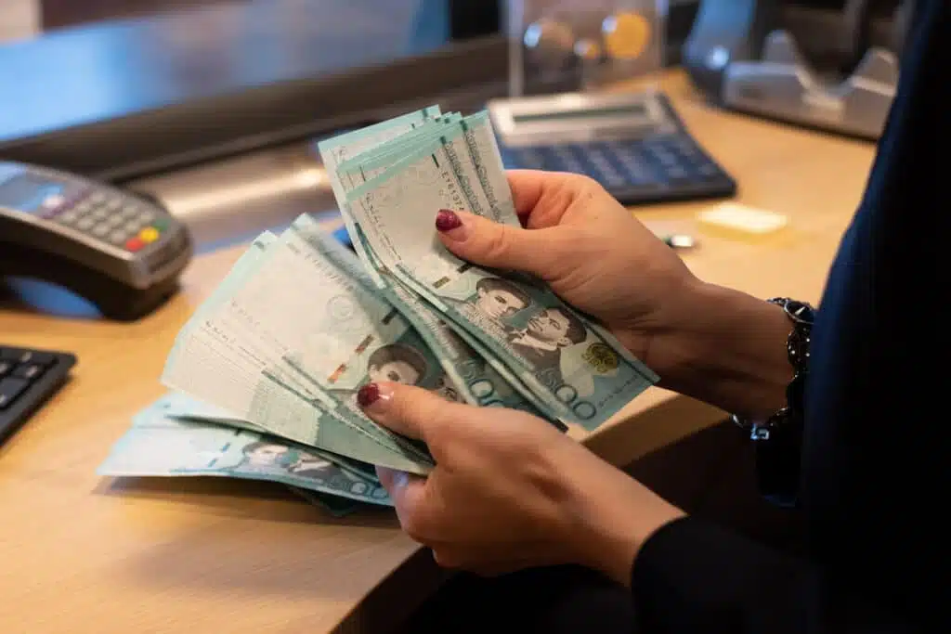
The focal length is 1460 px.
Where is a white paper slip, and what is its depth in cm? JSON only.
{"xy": [743, 219], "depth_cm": 81.3}
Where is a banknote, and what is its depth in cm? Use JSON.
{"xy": [488, 293], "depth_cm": 62.3}
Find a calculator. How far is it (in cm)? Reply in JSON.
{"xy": [610, 144], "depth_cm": 90.0}
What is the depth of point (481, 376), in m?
0.606
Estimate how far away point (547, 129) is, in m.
0.922
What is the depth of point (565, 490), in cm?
55.6
